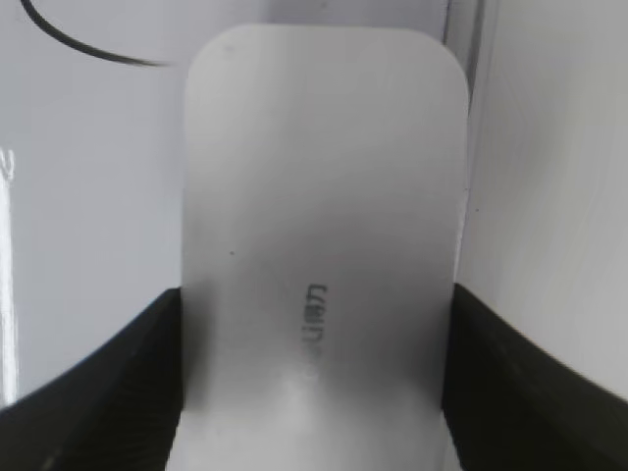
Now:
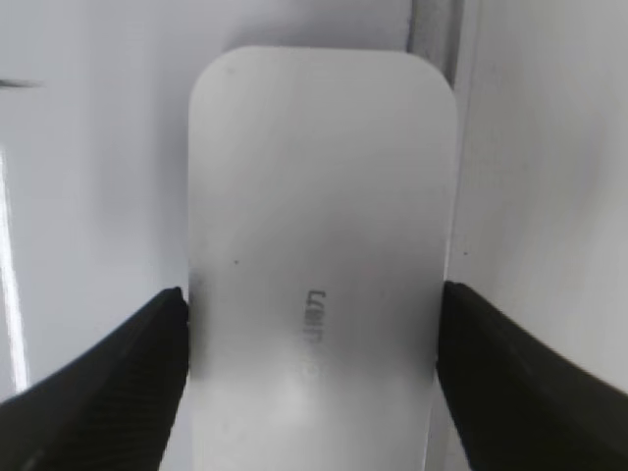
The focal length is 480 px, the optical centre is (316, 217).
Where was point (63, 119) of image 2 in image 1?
[182, 96]
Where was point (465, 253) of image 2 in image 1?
[476, 214]
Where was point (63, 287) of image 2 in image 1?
[168, 226]
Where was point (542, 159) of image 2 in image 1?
[537, 143]
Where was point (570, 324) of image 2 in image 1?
[556, 273]
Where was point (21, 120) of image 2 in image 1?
[150, 96]
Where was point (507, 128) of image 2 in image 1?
[511, 118]
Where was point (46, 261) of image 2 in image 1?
[158, 205]
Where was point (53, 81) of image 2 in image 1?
[178, 68]
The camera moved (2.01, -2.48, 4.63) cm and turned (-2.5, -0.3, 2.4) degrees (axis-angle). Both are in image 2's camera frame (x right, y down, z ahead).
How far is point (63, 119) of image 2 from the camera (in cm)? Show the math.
In image 1: (182, 96)
Lens distortion: small
With the camera's turn undone = (182, 96) rotated by (2.5, 0.3, -2.4) degrees = (178, 79)
Shift in x = 178 - 63 = 115 px
Pixels from centre = 178 - 316 = -138 px
Depth = (focal length · move right - pixels from centre · move ahead) / shift = (480 · 2.01 - (-138) · 4.63) / 115 = (964.8 - (-638.94)) / 115 = 1603.74 / 115 = 13.9 cm
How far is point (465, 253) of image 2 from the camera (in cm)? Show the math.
In image 1: (476, 214)
Lens distortion: small
With the camera's turn undone = (476, 214) rotated by (2.5, 0.3, -2.4) degrees = (478, 186)
Shift in y = 186 - 253 = -67 px
Pixels from centre = 186 - 217 = -31 px
Depth = (focal length · move down - pixels from centre · move ahead) / shift = (480 · (-2.48) - (-31) · 4.63) / (-67) = (-1190.4 - (-143.53)) / (-67) = -1046.87 / (-67) = 15.6 cm
